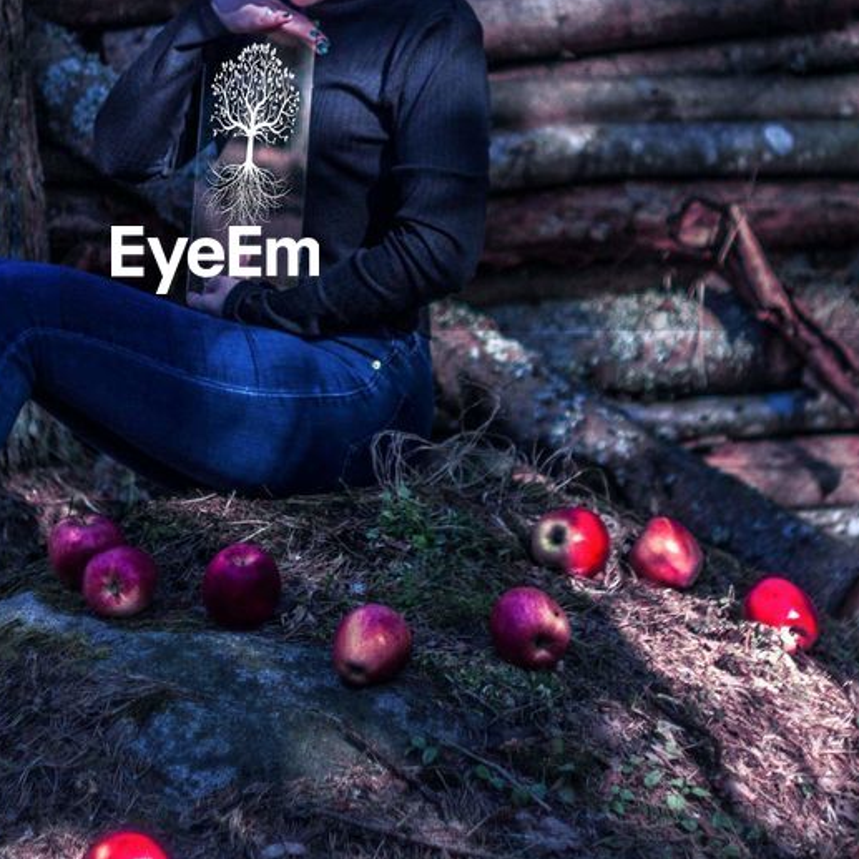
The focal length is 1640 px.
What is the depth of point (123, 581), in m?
3.748
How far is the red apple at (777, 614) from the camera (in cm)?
418.4
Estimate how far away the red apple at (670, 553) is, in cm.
425.8
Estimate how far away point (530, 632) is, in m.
3.584
